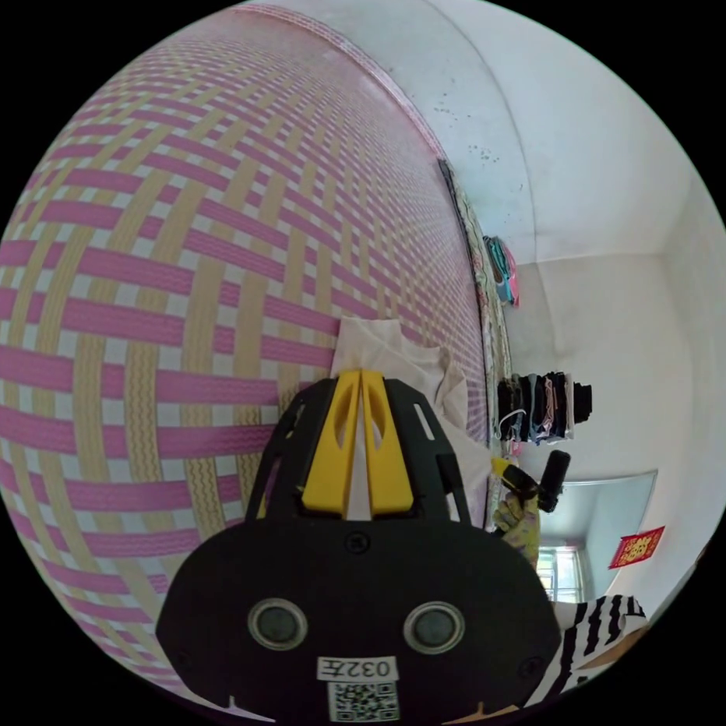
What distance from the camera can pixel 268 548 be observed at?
0.134 ft

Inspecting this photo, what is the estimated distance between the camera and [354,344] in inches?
8.87

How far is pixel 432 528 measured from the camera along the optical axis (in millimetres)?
46

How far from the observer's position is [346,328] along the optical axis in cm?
22.0

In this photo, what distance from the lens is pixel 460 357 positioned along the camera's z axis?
59.8cm

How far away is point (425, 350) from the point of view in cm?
36.5

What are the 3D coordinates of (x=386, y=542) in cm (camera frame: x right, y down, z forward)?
(0.6, 4.5, 4.4)

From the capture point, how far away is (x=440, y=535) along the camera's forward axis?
45mm

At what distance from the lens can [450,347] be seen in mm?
517

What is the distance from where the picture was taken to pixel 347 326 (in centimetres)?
22.1

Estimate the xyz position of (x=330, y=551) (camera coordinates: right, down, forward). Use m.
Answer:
(-0.008, 0.046, 0.042)

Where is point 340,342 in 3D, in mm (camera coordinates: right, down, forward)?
(-22, -20, 212)

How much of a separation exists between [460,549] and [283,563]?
0.045 m

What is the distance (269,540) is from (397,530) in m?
0.034

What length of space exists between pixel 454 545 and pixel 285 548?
0.143 ft
